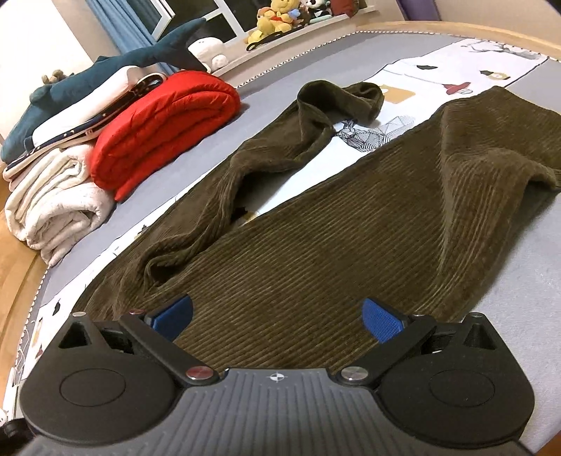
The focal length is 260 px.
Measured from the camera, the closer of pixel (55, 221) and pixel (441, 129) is pixel (441, 129).
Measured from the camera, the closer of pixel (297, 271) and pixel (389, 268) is pixel (389, 268).
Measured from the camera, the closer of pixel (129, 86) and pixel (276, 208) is pixel (276, 208).
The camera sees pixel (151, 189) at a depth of 738 millimetres.
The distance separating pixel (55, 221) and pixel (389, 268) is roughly 1154 millimetres.
